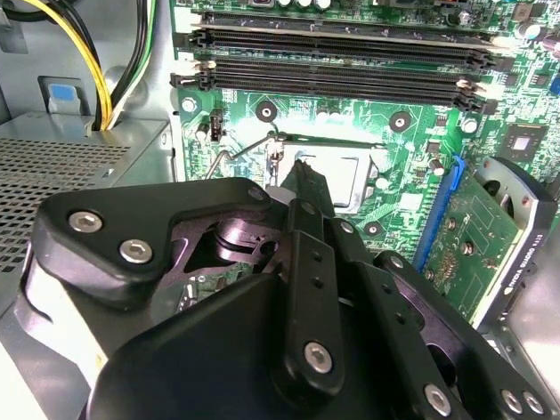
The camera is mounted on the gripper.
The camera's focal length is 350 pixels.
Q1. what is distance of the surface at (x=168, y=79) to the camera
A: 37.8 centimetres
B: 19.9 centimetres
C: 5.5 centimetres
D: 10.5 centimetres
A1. B

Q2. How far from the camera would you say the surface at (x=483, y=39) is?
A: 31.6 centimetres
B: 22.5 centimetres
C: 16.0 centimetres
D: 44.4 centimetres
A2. C

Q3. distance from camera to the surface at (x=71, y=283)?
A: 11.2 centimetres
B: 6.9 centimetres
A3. B

